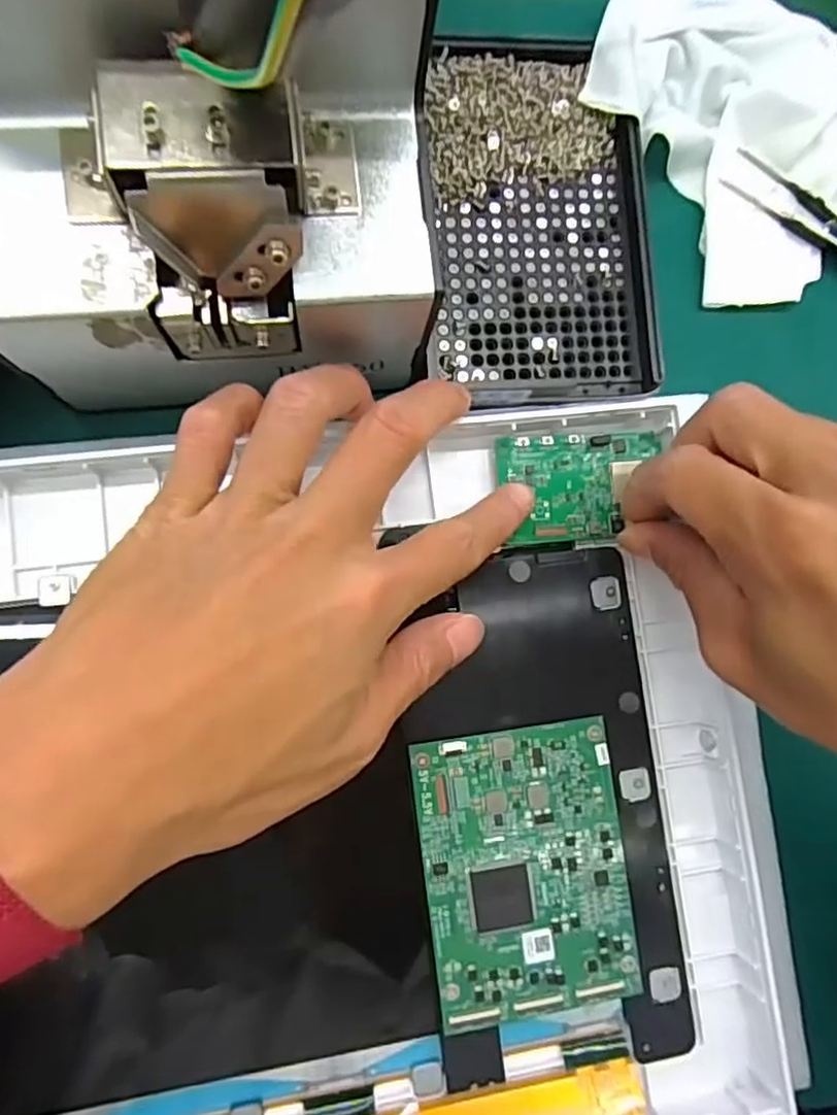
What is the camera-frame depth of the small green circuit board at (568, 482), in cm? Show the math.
Opposite edges: (493, 457), (662, 448)
Actual size across the view ≈ 6.3 cm
Apparent size = √((662 - 493)² + (457 - 448)²) = 169 px
Focal length ≈ 660 px
Depth = focal length × actual size / apparent size = 660 × 6.3 / 169 = 24.6 cm
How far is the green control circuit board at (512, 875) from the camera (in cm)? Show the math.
Opposite edges: (502, 731), (542, 1014)
Actual size across the view ≈ 9.9 cm
Apparent size = √((542 - 502)² + (1014 - 731)²) = 286 px
Depth = focal length × actual size / apparent size = 660 × 9.9 / 286 = 22.8 cm
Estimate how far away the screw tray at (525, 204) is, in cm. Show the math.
Opposite edges: (518, 44), (547, 404)
Actual size across the view ≈ 13.7 cm
Apparent size = √((547 - 518)² + (404 - 44)²) = 361 px
Depth = focal length × actual size / apparent size = 660 × 13.7 / 361 = 25.0 cm
